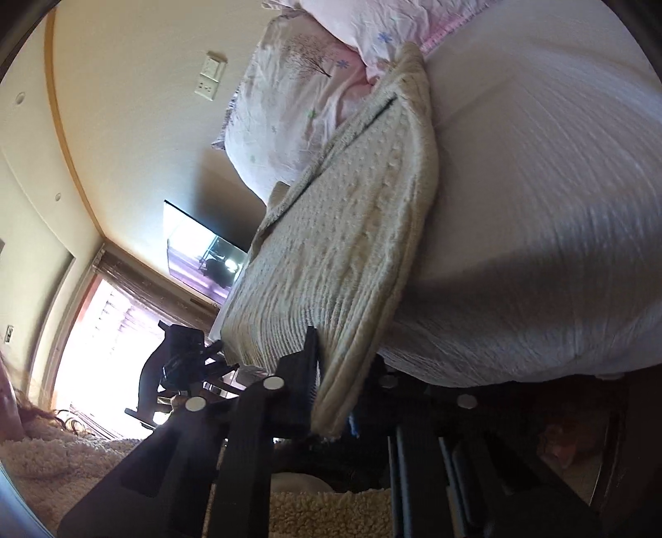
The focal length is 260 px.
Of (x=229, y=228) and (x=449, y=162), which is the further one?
(x=229, y=228)

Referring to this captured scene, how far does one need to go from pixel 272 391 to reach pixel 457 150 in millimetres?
126

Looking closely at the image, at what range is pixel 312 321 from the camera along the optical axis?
12.1 centimetres

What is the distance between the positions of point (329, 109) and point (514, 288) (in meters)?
0.51

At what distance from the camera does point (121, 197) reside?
145.2 cm

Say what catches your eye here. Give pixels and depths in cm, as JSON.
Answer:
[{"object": "bed", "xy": [538, 207], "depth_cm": 5.2}]

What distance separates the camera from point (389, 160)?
0.487ft

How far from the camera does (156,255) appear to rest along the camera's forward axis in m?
2.34

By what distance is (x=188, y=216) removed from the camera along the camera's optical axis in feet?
3.46

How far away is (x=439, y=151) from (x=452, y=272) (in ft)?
0.24

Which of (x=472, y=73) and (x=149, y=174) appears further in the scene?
(x=149, y=174)

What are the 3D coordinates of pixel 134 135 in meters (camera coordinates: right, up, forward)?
(-0.990, 0.675, 0.870)

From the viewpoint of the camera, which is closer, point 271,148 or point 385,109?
point 385,109

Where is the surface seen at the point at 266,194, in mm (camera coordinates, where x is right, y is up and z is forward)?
(-191, 225, 727)

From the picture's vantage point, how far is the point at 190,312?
3304mm

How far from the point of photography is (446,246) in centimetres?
8.3

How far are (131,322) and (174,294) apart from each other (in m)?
1.09

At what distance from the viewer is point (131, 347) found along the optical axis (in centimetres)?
317.3
